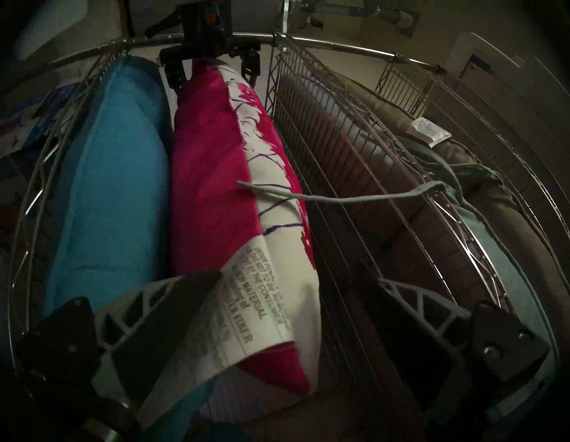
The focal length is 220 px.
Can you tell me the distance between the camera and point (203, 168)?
0.626 ft

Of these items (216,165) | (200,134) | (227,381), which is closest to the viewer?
(216,165)

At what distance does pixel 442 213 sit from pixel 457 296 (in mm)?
90

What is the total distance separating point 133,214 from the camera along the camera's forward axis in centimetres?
15.7

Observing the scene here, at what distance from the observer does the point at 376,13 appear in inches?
64.81

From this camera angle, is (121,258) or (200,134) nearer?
(121,258)

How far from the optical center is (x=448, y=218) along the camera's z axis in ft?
0.64

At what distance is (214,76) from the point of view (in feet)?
0.90

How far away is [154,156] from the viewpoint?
8.15 inches

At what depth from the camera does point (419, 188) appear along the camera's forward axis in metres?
0.19

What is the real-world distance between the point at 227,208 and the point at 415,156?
220 millimetres

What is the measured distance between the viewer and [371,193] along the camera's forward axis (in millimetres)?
307

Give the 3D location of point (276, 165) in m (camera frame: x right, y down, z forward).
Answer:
(-0.005, -0.045, 0.195)

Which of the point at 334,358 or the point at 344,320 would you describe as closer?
the point at 344,320

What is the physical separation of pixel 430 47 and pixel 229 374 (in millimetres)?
2824

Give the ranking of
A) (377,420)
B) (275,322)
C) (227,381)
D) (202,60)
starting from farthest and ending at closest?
(227,381)
(377,420)
(202,60)
(275,322)

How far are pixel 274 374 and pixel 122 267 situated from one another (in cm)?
12.1

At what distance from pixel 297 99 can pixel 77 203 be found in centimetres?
45.5

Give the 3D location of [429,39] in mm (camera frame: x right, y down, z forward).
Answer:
(1417, -1694, 1662)

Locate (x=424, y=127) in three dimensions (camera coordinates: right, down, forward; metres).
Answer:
(0.224, -0.138, 0.311)

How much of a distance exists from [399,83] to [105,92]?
80.5 cm

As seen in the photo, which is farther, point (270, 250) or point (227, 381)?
point (227, 381)

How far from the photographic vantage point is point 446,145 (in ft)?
1.05
